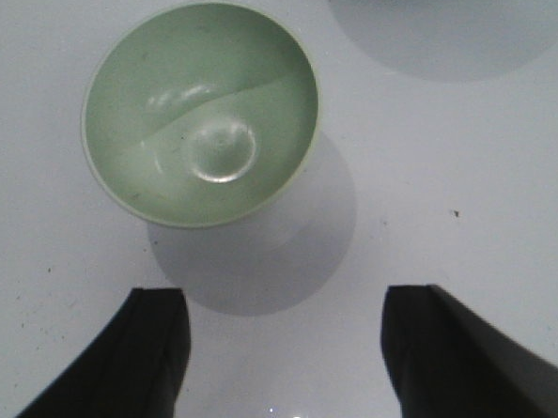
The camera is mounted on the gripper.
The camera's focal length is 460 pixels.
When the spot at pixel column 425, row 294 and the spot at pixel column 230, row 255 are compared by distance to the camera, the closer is the spot at pixel column 425, row 294.
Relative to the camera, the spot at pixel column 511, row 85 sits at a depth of 30.5 cm.
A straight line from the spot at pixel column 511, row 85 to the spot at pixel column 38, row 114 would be 32.5 cm long.
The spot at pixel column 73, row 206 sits 30.9 cm from the camera.
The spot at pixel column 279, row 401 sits 27.0 cm from the camera.
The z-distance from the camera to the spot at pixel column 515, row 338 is 26.8 cm.
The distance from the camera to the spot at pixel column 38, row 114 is 32.9 cm.
